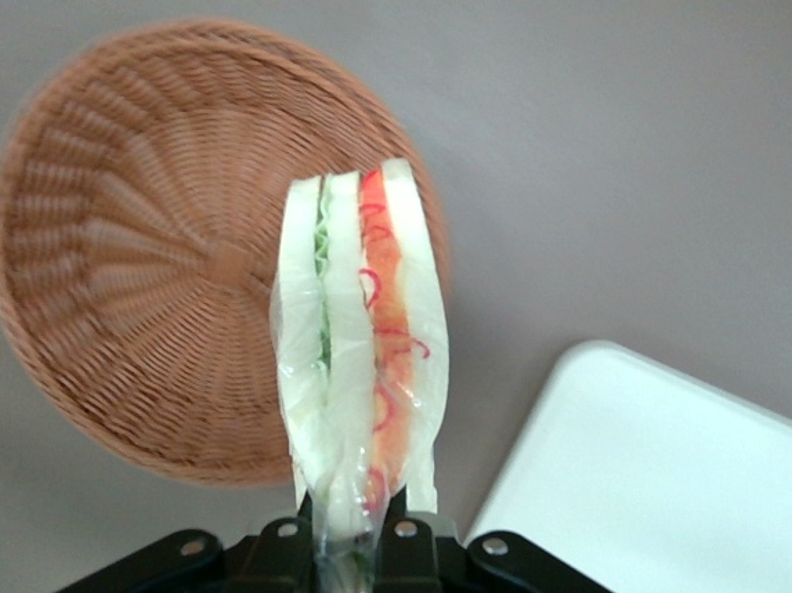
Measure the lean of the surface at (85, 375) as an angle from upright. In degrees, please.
32 degrees
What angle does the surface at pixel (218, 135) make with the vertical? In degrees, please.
89 degrees
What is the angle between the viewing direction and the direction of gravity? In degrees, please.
10 degrees
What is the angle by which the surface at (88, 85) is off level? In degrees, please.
57 degrees
